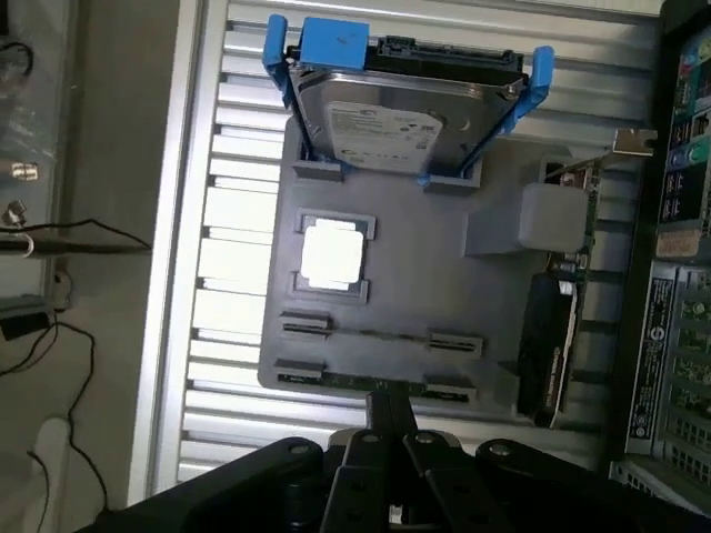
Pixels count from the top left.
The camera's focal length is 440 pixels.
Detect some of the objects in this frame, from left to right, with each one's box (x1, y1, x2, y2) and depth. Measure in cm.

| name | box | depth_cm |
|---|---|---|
| gray plastic tray | [259, 123, 570, 404] | 32.6 |
| hard drive | [263, 16, 553, 177] | 19.9 |

